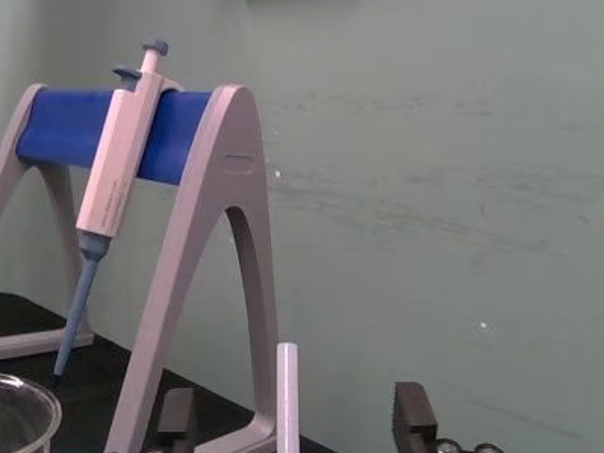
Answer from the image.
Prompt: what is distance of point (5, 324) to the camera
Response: 68 centimeters

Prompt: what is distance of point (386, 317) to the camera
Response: 76 centimeters

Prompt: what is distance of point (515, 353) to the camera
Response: 66 centimeters

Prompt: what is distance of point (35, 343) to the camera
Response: 60 centimeters

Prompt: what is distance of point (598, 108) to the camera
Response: 60 centimeters

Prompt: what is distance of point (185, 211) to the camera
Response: 37 centimeters

